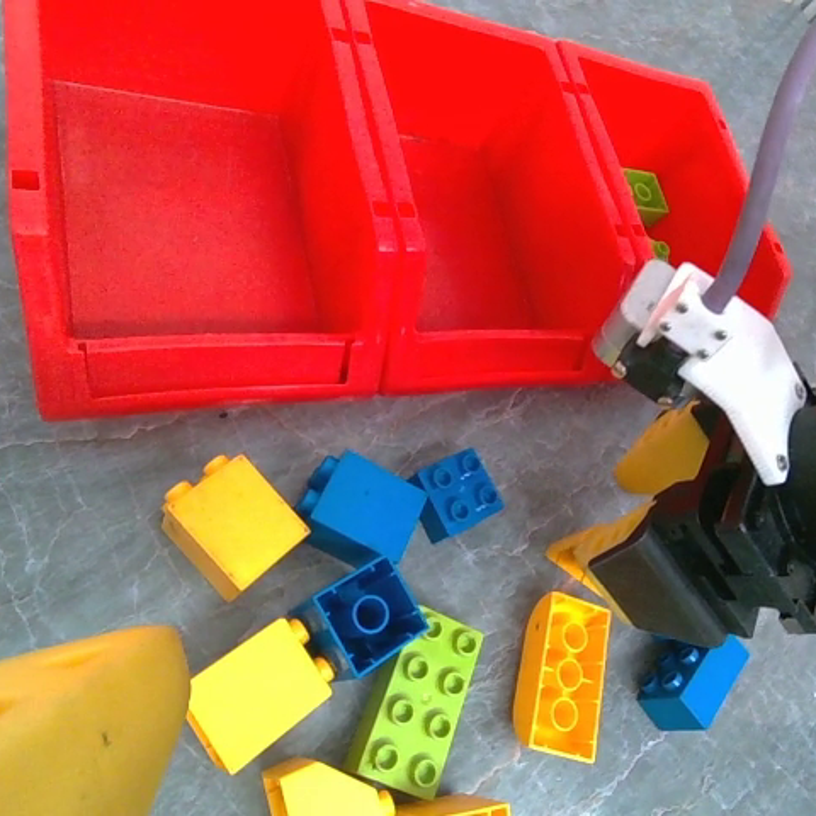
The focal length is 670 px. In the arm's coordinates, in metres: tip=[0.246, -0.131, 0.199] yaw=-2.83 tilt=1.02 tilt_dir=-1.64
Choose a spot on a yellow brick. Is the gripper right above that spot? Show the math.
Yellow brick: pixel (267, 684)
Spot straight below the gripper: (266, 704)
Gap right in the image ≈ 0.000 m
Gap up in the image ≈ 0.005 m
Image right, in the arm's axes = (cos(yaw), sin(yaw)) = (cos(-2.83), sin(-2.83)) = (-0.952, -0.307)
Image up, in the arm's axes = (-sin(yaw), cos(yaw)) = (0.307, -0.952)
Move = gap right × image right + gap up × image up = 0.000 × (-0.952, -0.307) + 0.005 × (0.307, -0.952) = (0.002, -0.005) m
Target = tip + move = (0.246, -0.131) + (0.002, -0.005) = (0.248, -0.136) m
Distance to move = √(0.002² + (-0.005)²) = 0.005 m
Lined up (within 0.02 m)? 0.005 < 0.02, so yes
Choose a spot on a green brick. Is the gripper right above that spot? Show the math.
Green brick: pixel (403, 735)
Spot straight below the gripper: (266, 704)
Gap right in the image ≈ 0.053 m
Gap up in the image ≈ -0.010 m
Image right, in the arm's axes = (cos(yaw), sin(yaw)) = (cos(-2.83), sin(-2.83)) = (-0.952, -0.307)
Image up, in the arm's axes = (-sin(yaw), cos(yaw)) = (0.307, -0.952)
Move = gap right × image right + gap up × image up = 0.053 × (-0.952, -0.307) + (-0.010) × (0.307, -0.952) = (-0.054, -0.007) m
Target = tip + move = (0.246, -0.131) + (-0.054, -0.007) = (0.192, -0.138) m
Distance to move = √((-0.054)² + (-0.007)²) = 0.054 m
Lined up (within 0.02 m)? 0.054 ≥ 0.02, so no
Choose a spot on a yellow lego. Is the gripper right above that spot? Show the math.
Yellow lego: pixel (230, 522)
Spot straight below the gripper: (266, 704)
Gap right in the image ≈ -0.021 m
Gap up in the image ≈ 0.057 m
Image right, in the arm's axes = (cos(yaw), sin(yaw)) = (cos(-2.83), sin(-2.83)) = (-0.952, -0.307)
Image up, in the arm's axes = (-sin(yaw), cos(yaw)) = (0.307, -0.952)
Move = gap right × image right + gap up × image up = -0.021 × (-0.952, -0.307) + 0.057 × (0.307, -0.952) = (0.037, -0.048) m
Target = tip + move = (0.246, -0.131) + (0.037, -0.048) = (0.283, -0.179) m
Distance to move = √(0.037² + (-0.048)²) = 0.061 m
Lined up (within 0.02 m)? 0.061 ≥ 0.02, so no
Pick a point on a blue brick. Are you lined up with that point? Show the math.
Blue brick: pixel (461, 492)
Spot straight below the gripper: (266, 704)
Gap right in the image ≈ 0.073 m
Gap up in the image ≈ 0.088 m
Image right, in the arm's axes = (cos(yaw), sin(yaw)) = (cos(-2.83), sin(-2.83)) = (-0.952, -0.307)
Image up, in the arm's axes = (-sin(yaw), cos(yaw)) = (0.307, -0.952)
Move = gap right × image right + gap up × image up = 0.073 × (-0.952, -0.307) + 0.088 × (0.307, -0.952) = (-0.042, -0.106) m
Target = tip + move = (0.246, -0.131) + (-0.042, -0.106) = (0.204, -0.237) m
Distance to move = √((-0.042)² + (-0.106)²) = 0.114 m
Lined up (within 0.02 m)? 0.114 ≥ 0.02, so no
